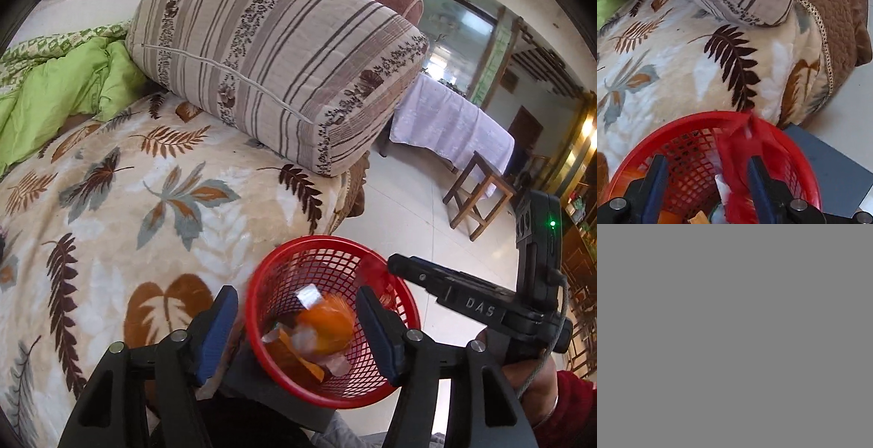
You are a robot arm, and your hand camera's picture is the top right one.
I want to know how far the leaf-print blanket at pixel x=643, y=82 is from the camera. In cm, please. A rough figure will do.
Roughly 32 centimeters from the viewpoint.

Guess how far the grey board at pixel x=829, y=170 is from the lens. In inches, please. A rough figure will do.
Approximately 13 inches.

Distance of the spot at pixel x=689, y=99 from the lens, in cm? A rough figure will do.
28 centimeters.

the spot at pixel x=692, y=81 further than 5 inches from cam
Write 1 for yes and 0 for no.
1

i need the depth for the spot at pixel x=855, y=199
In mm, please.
Roughly 288 millimeters.

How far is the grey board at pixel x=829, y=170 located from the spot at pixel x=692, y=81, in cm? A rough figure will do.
About 24 centimeters.

